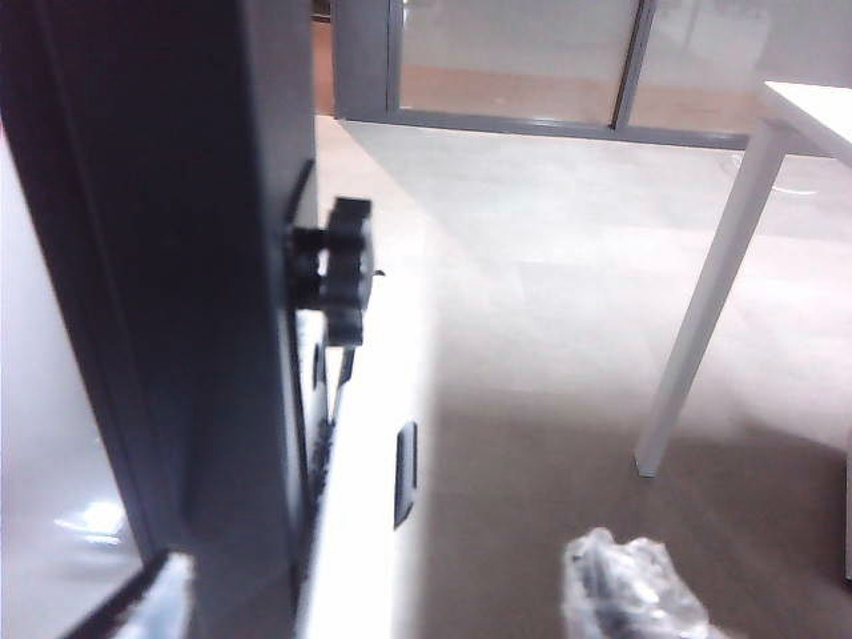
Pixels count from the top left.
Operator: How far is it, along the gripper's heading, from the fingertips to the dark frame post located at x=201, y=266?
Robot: About 0.6 cm along the axis.
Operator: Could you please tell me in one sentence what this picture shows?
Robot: It shows a close view of a dark upright frame with a black knob on its side, with a pale floor, a white table and glass panels beyond it.
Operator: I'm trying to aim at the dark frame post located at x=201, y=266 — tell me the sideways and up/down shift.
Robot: Move the gripper 2.0 cm left and 4.7 cm up.
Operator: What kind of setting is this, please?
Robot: An indoor room with glass panels
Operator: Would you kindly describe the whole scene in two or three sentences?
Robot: A thick dark upright with a black lobed knob fills much of the left side, next to a bright white surface. To the right, a white table with a slanted-looking leg stands on a pale floor, and grey-framed glass panels run along the back. Part of something clear and crinkled, likely the gripper's tip, shows at the bottom edge.
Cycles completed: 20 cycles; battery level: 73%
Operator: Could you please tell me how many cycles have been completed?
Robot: 20 cycles
